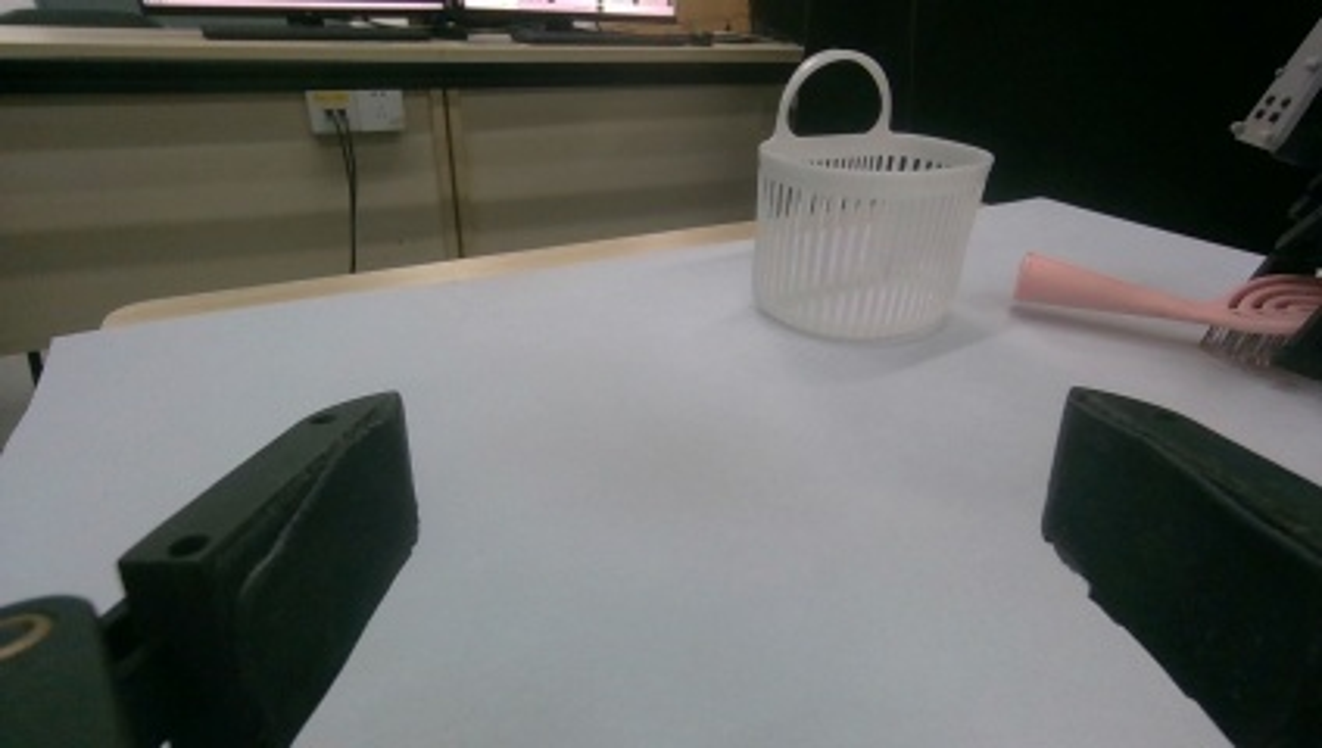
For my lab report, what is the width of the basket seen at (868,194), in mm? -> 117
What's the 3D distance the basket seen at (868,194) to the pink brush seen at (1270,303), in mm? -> 233
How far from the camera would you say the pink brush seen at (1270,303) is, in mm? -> 360
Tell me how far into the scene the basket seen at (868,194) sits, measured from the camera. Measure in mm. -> 329
